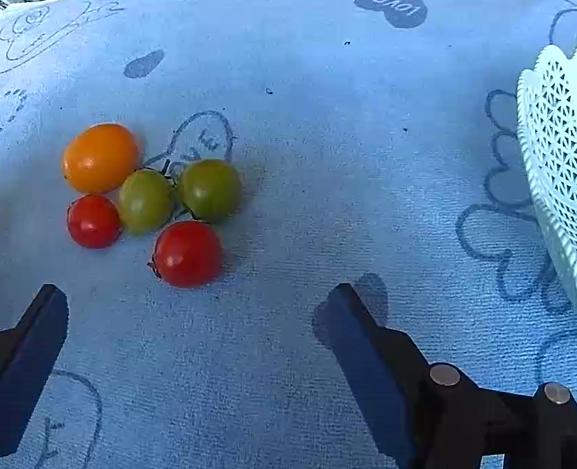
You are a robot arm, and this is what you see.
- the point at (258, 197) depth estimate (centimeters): 21.1
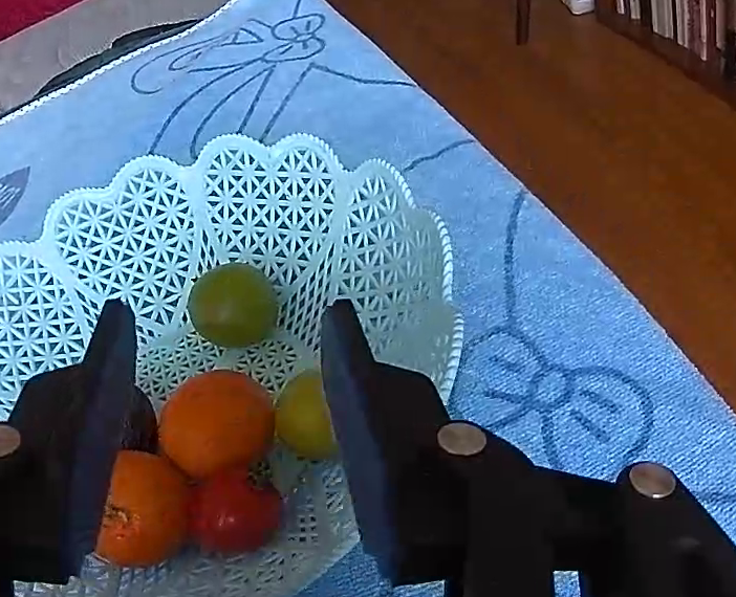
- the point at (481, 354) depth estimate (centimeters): 23.6
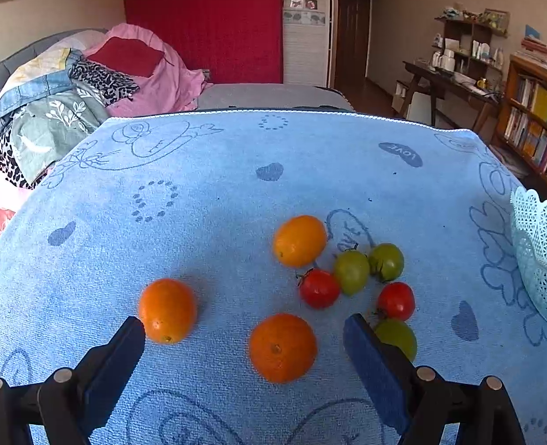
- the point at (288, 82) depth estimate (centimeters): 297.3
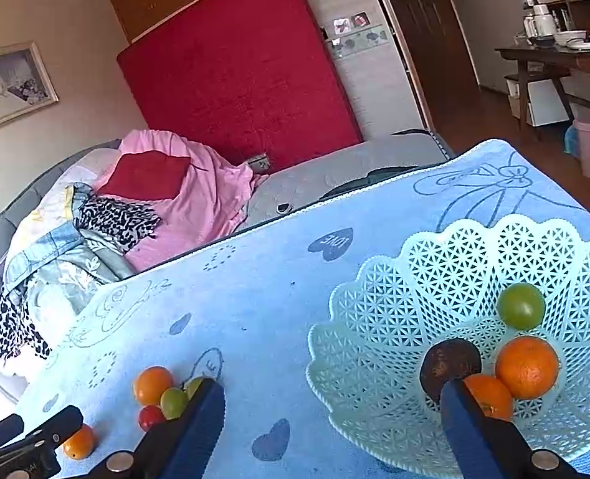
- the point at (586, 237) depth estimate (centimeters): 28.4
